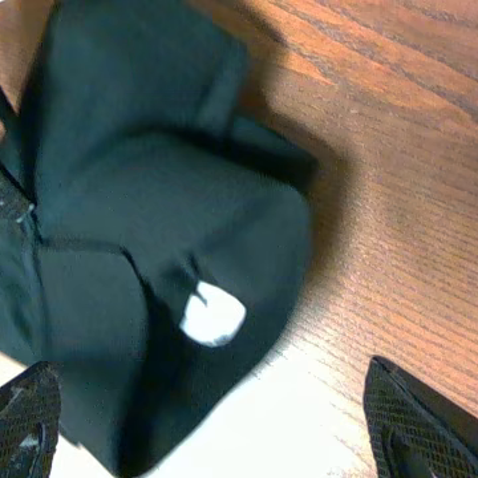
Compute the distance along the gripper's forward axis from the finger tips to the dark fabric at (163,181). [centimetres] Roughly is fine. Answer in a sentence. I'd say 15 centimeters.
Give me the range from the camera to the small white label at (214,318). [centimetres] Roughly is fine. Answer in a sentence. The small white label at (214,318) sits about 24 centimeters away.
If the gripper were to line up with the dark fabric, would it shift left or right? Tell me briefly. Left, judging by the image.
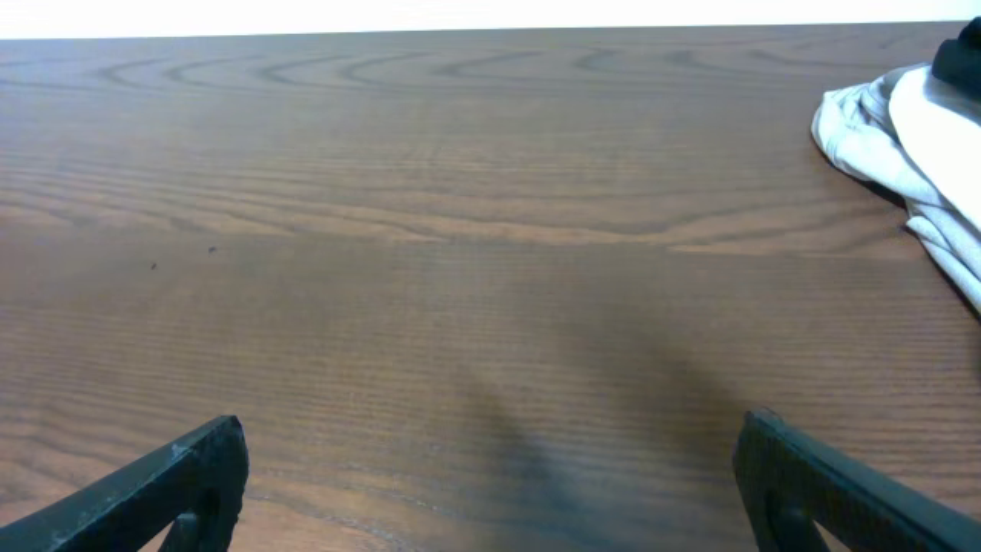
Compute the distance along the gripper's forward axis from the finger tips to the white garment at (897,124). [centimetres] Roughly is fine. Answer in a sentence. I'd say 26 centimeters.
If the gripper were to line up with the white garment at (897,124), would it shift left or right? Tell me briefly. Right, judging by the image.
